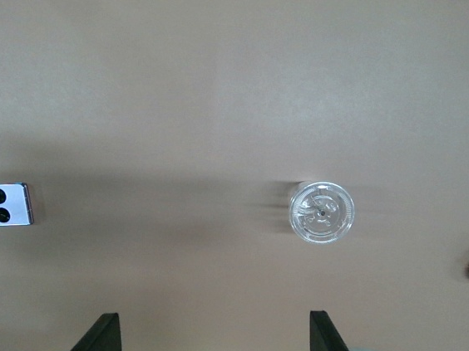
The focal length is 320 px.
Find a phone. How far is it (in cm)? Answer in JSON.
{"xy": [10, 204], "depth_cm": 64.1}
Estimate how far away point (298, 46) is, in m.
0.576
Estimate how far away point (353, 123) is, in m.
0.598
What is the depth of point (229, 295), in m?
0.682
